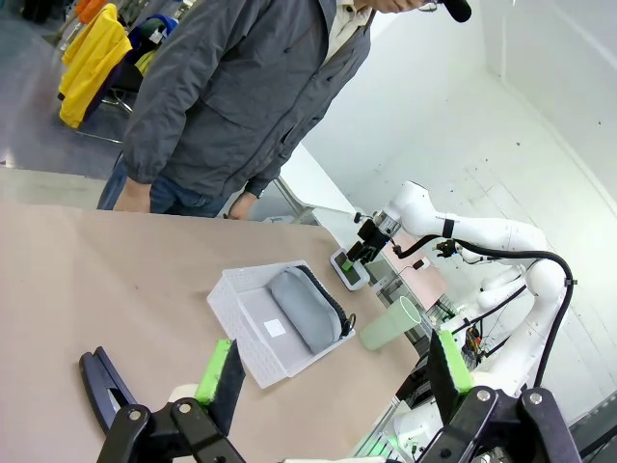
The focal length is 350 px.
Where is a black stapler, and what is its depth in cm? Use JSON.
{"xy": [101, 386], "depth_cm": 33.9}
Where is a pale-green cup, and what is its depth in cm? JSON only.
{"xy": [389, 323], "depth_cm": 89.9}
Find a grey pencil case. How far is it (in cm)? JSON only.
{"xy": [305, 309], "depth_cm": 69.9}
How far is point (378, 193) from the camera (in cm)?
439.4
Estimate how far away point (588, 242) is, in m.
3.006
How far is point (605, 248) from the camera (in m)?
2.881
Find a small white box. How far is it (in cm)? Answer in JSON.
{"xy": [348, 269], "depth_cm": 108.7}
